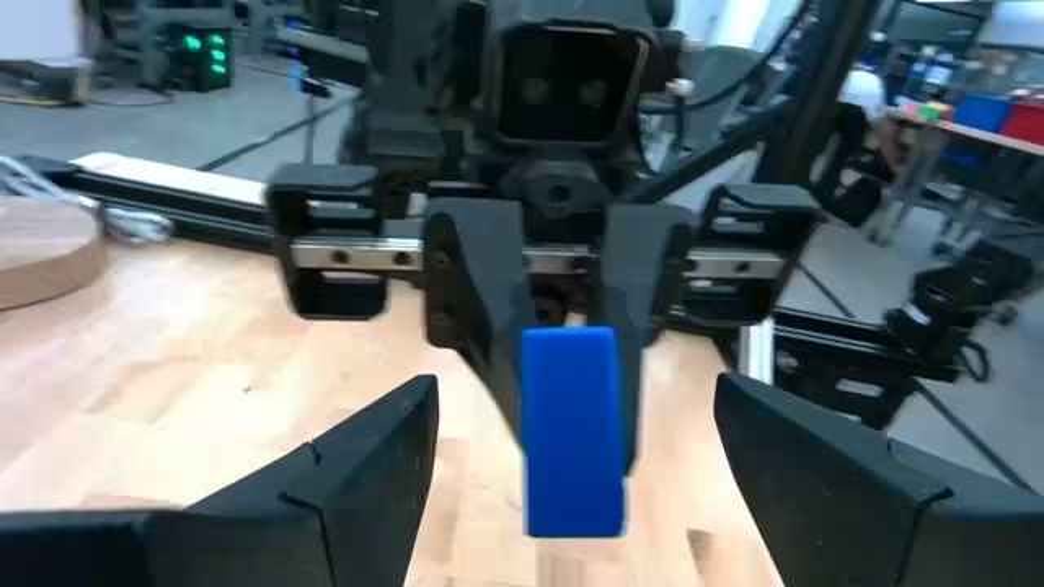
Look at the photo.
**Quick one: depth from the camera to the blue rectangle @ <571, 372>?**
9 cm.

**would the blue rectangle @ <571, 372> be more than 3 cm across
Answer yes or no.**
no

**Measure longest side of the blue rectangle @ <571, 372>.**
3 cm, roughly.

